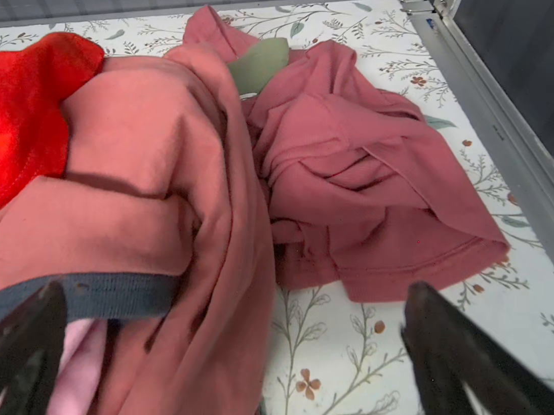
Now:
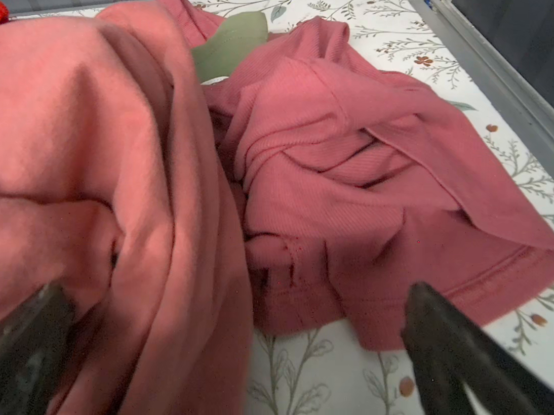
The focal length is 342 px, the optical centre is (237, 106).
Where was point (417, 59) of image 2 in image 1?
[413, 79]
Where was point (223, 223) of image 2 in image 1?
[258, 211]
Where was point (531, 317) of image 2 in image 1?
[473, 286]
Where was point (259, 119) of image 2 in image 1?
[283, 137]
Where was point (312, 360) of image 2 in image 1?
[315, 307]
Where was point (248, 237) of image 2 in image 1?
[273, 220]
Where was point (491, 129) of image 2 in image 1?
[466, 144]
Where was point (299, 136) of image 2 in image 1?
[311, 152]
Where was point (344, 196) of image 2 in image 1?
[342, 196]
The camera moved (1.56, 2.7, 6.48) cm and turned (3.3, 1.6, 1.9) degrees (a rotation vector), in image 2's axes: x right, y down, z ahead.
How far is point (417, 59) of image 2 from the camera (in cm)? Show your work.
Match in image 1: (413, 79)
Lens distortion: small
With the camera's turn undone = (413, 79) rotated by (-3.3, -1.6, -1.9) degrees = (400, 93)
Disparity in y = 93 - 59 = 34 px
Pixels from centre = 93 - 106 = -13 px
Depth = (focal length * move down - pixels from centre * move ahead) / disparity = (342 * 2.7 - (-13) * 6.48) / 34 = (923.4 - (-84.24)) / 34 = 1007.64 / 34 = 29.6 cm
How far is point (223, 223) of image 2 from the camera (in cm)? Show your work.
Match in image 1: (258, 211)
Lens distortion: small, but non-square pixels can throw off triangulation
Depth ≈ 15.0 cm
